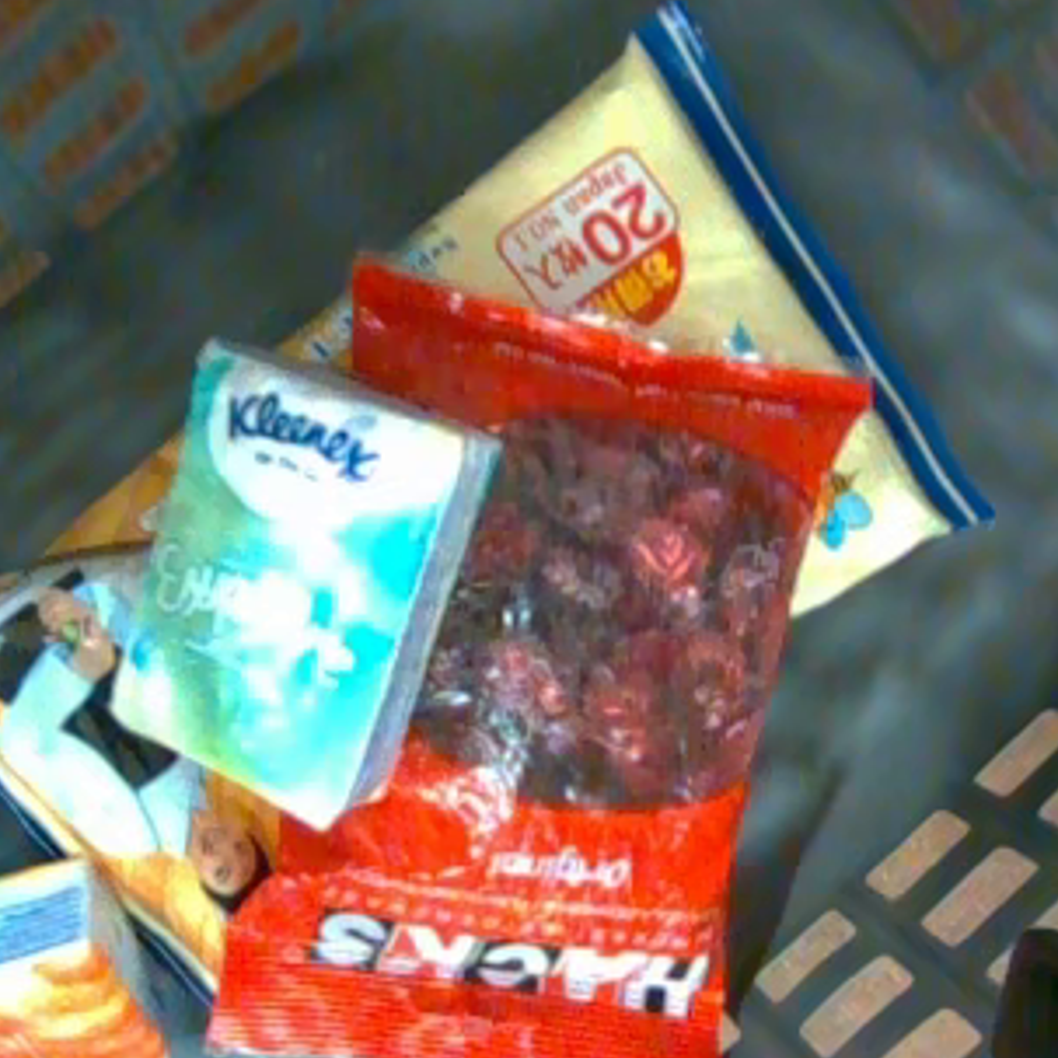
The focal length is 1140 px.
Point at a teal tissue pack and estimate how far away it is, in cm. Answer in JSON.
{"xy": [319, 511], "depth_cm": 19.1}
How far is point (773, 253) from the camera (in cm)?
25.4
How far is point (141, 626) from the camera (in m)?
0.208
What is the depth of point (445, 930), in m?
0.235
